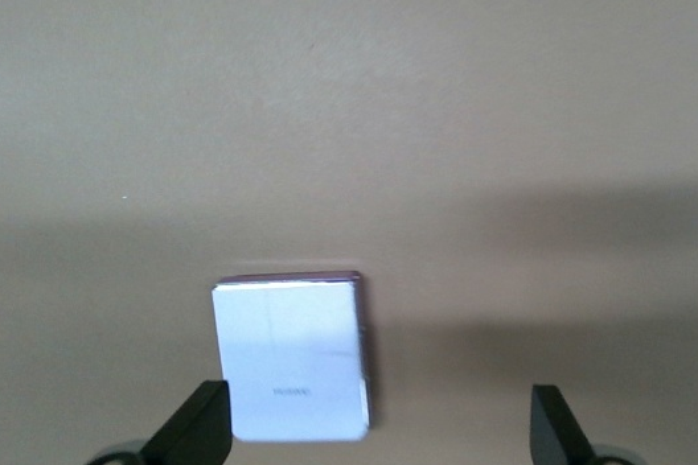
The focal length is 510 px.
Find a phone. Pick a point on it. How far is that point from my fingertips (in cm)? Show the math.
Where the fingertips would meet: pixel (386, 396), depth ~ 16.4 cm
Phone: pixel (288, 328), depth ~ 25.7 cm
Forward = object depth - fingertip depth = 25.7 - 16.4 = 9.3 cm
Right of the fingertips ~ -5.5 cm
Down from the fingertips ~ -0.1 cm
Total distance = sqrt(forward**2 + right**2 + down**2) = sqrt(9.3**2 + (-5.5)**2 + (-0.1)**2) = 10.8 cm
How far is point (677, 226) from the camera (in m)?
0.237
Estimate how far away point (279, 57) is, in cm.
25.3
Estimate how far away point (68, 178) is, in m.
0.279
